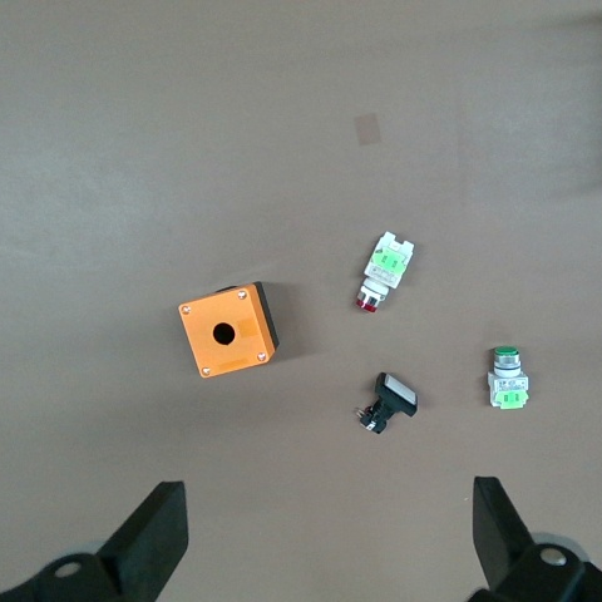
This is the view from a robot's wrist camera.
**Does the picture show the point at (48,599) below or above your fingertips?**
Below.

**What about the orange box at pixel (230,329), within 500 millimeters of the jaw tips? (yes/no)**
Yes.

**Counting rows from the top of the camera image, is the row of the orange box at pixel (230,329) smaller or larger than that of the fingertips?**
Smaller.

